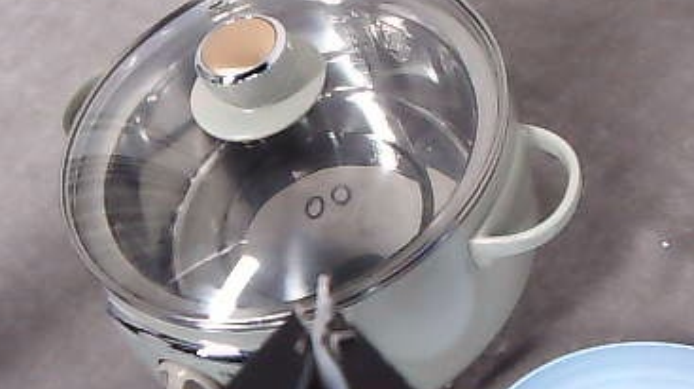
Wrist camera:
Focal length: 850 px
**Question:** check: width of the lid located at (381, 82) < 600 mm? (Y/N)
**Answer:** Y

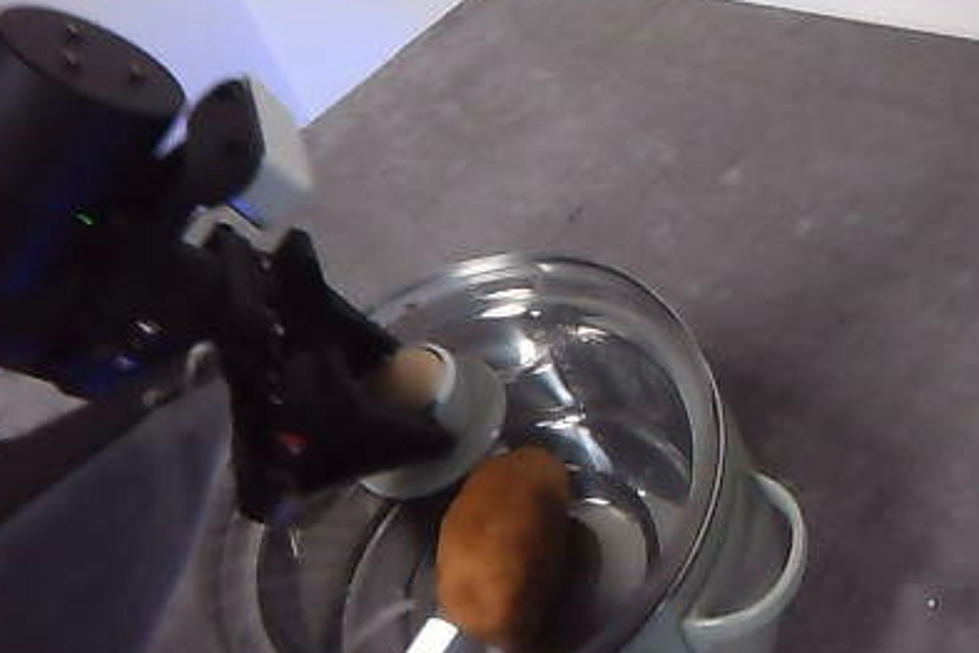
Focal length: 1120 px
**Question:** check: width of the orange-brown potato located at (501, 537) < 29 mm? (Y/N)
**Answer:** N

